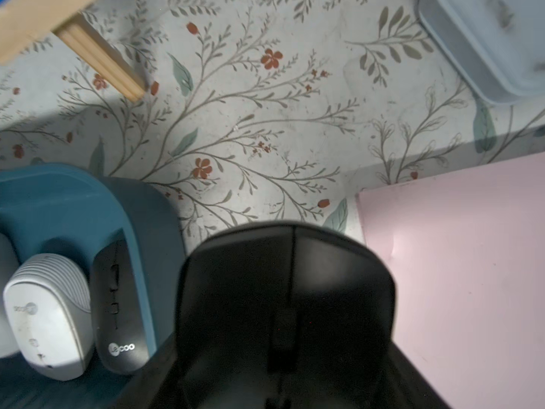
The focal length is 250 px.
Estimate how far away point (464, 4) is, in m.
0.135
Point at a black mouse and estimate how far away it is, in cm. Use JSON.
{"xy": [119, 332], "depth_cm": 18.0}
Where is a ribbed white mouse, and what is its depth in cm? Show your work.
Location: (46, 289)
Opposite edges: (42, 253), (54, 378)
Size in the image = √((54 − 42)² + (378 − 253)²) = 126 px
Actual size ≈ 9.8 cm
Depth = focal length × actual size / size in the image = 250 × 9.8 / 126 = 19.4 cm
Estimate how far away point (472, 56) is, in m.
0.143
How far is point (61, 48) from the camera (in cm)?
20.7
